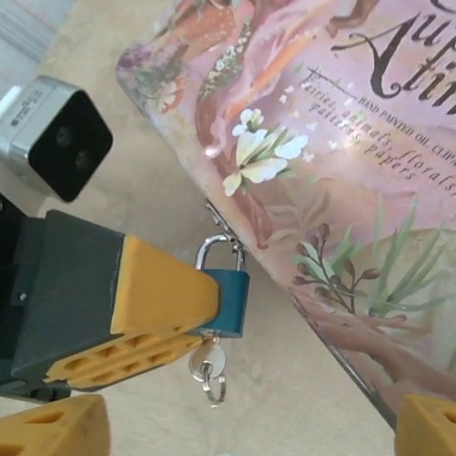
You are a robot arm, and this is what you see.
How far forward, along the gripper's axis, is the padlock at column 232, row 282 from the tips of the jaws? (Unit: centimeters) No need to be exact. around 9 cm
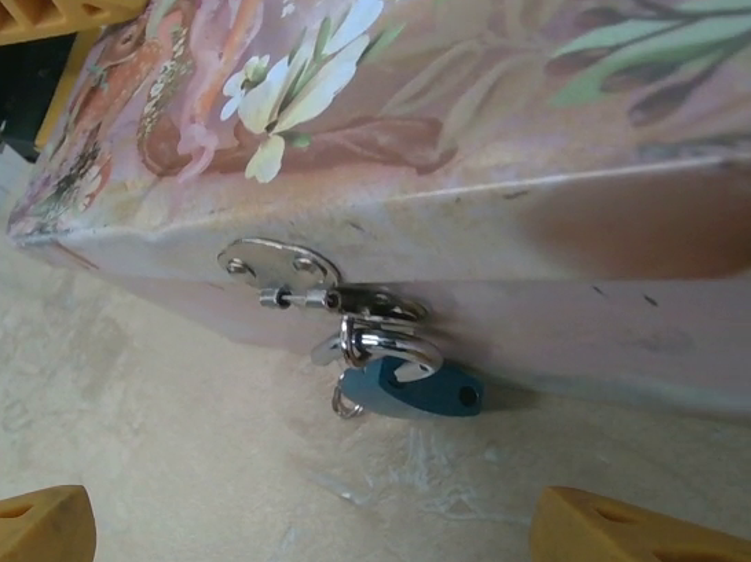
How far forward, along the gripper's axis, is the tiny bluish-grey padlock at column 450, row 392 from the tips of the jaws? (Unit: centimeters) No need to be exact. around 3 cm
